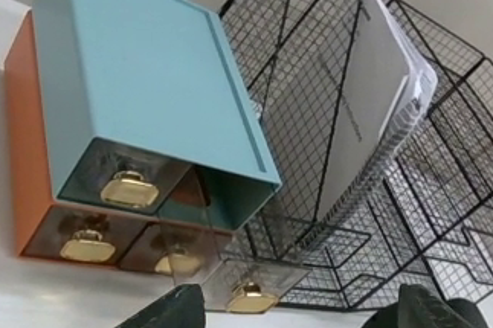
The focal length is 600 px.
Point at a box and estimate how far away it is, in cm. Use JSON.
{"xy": [144, 96], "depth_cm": 44.7}
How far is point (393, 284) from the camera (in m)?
0.792
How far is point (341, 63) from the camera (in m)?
0.640
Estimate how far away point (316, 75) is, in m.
0.669
